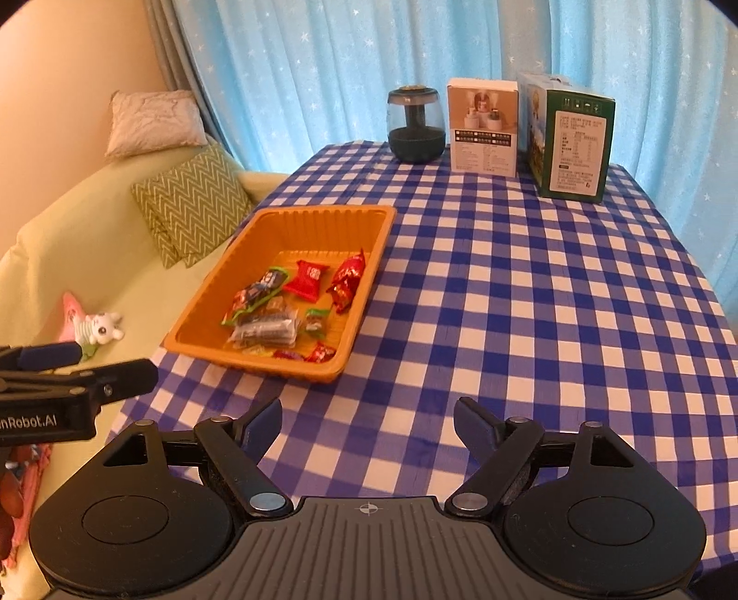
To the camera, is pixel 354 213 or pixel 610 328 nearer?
pixel 610 328

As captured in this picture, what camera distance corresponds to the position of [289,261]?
513 millimetres

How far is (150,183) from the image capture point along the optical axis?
1.056 metres

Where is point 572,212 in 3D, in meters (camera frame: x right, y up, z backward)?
(0.358, 0.188, -0.507)

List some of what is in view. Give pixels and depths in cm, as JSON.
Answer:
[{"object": "tray", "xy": [323, 213], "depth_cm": 47.9}]

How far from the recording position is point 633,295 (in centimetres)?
36.9

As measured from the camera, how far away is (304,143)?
1213mm

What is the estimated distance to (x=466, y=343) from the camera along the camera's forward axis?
368 mm

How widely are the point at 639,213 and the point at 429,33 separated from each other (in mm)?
691

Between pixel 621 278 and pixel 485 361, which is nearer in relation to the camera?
pixel 485 361

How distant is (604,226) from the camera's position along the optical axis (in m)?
0.461

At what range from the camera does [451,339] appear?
14.70 inches

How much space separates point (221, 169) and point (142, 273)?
0.540 m

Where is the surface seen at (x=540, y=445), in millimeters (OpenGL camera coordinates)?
(45, -33, -79)

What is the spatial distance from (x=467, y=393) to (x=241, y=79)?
4.644 feet

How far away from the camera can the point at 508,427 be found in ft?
0.295

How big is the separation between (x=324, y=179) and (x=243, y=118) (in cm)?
93.2

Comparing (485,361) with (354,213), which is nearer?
(485,361)
